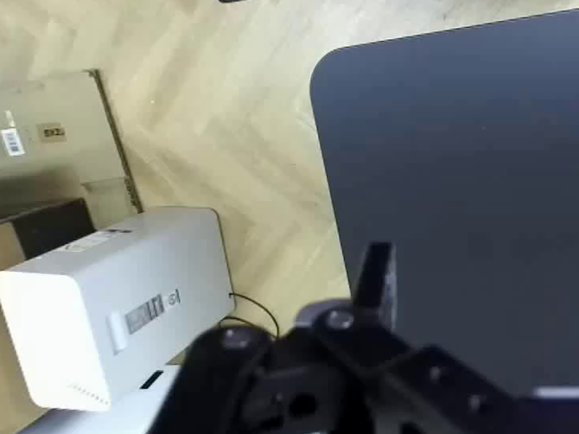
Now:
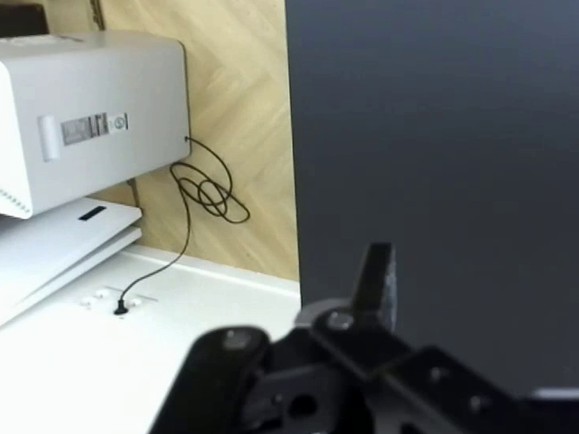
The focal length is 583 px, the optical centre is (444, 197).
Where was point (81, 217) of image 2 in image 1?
[142, 386]
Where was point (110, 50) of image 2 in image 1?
[156, 236]
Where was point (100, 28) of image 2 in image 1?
[139, 210]
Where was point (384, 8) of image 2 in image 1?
[422, 219]
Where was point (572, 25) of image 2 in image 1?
out of view
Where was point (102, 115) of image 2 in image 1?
[157, 297]
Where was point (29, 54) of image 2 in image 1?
[91, 261]
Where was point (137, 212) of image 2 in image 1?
hidden
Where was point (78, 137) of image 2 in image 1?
[140, 323]
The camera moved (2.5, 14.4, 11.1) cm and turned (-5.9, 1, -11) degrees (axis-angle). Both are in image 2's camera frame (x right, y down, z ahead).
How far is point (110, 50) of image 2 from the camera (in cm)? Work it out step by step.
Same point in image 1: (156, 236)
Lens distortion: small
Corrected for the turn = (156, 236) rotated by (5.9, -1, 11) degrees = (146, 119)
Shift in y = 119 - 50 = 69 px
Pixels from centre = 119 - 197 = -78 px
Depth = (focal length * move down - pixels from centre * move ahead) / shift = (583 * 14.4 - (-78) * 11.1) / 69 = (8395.2 - (-865.8)) / 69 = 9261 / 69 = 134.2 cm
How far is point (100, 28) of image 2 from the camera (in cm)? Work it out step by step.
Same point in image 1: (139, 210)
Lens distortion: small
Corrected for the turn = (139, 210) rotated by (5.9, -1, 11) degrees = (132, 89)
Shift in y = 89 - 28 = 61 px
Pixels from centre = 89 - 197 = -108 px
Depth = (focal length * move down - pixels from centre * move ahead) / shift = (583 * 14.4 - (-108) * 11.1) / 61 = (8395.2 - (-1198.8)) / 61 = 9594 / 61 = 157.3 cm
